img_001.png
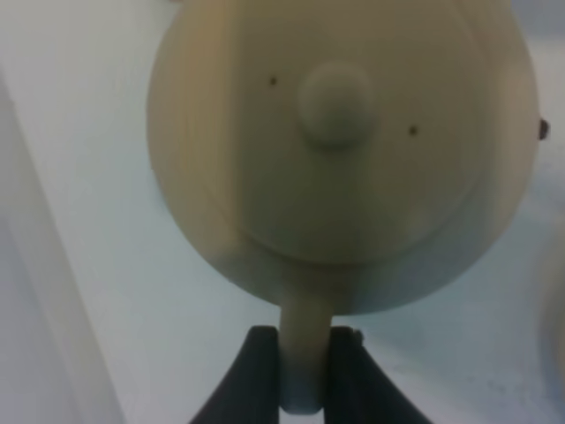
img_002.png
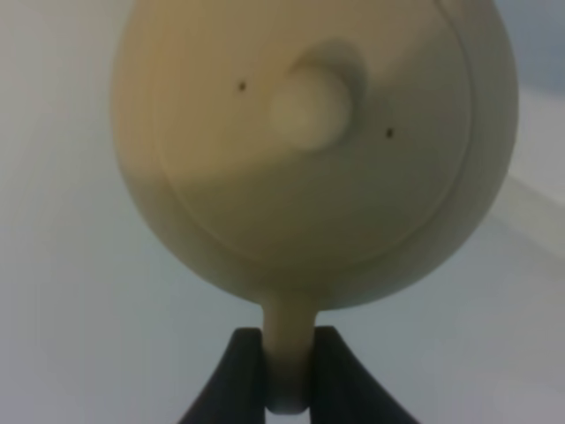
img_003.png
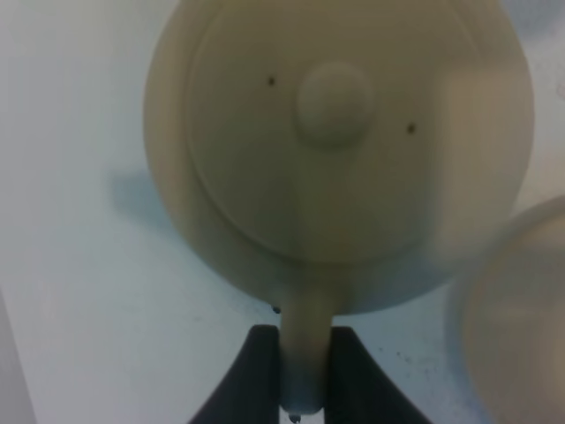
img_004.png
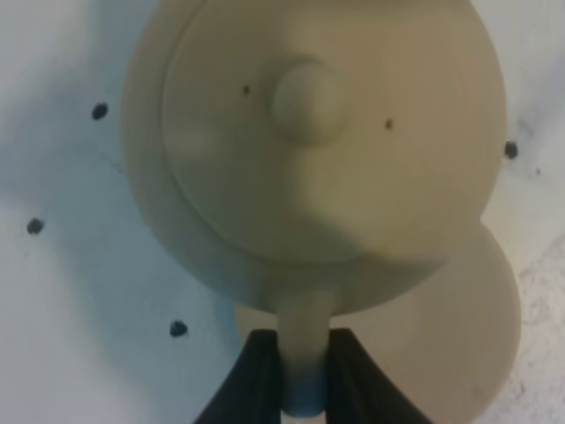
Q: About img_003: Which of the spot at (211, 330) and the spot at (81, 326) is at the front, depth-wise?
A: The closer one is the spot at (211, 330).
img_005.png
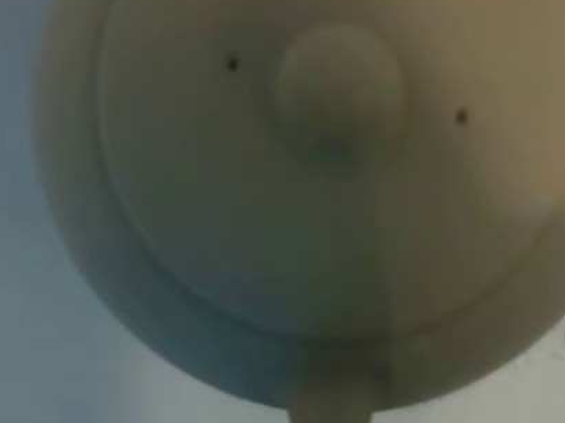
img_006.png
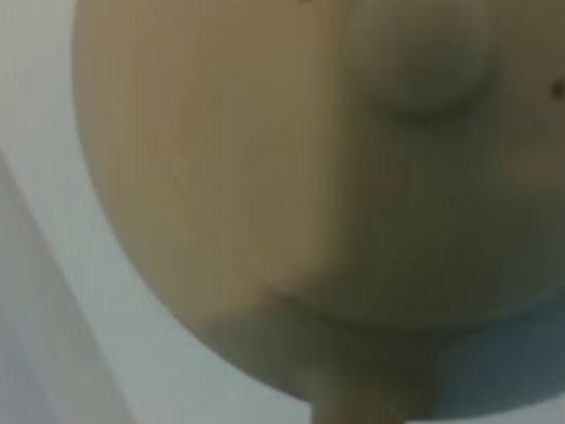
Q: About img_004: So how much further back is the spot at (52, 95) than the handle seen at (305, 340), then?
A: Approximately 4.9 inches.
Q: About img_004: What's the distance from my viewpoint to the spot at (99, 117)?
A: Around 8.9 inches.
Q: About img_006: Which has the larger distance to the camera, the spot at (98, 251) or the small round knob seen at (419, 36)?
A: The spot at (98, 251), by depth.
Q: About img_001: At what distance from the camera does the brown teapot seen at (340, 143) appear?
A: 4.1 inches or so.
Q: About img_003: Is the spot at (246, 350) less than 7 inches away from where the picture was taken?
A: yes
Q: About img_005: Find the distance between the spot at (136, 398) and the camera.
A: That's 8.1 inches.
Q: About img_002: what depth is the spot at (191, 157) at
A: Roughly 3.9 inches from the viewpoint.
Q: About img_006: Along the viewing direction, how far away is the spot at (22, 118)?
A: It's about 13.9 inches away.
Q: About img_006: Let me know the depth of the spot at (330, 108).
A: I'd estimate 4.2 inches.
